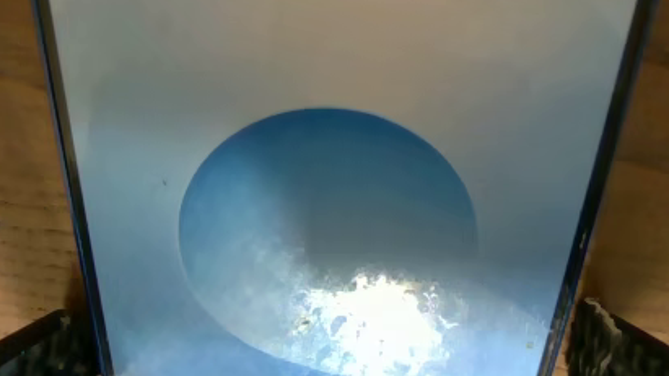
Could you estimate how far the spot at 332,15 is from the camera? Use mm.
63 millimeters
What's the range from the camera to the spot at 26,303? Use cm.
9.4 centimeters
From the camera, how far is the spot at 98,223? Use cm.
7.8 centimeters
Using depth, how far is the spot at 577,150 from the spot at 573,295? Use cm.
2.5 centimeters
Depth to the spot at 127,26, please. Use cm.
6.4 centimeters
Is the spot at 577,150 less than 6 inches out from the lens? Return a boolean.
True
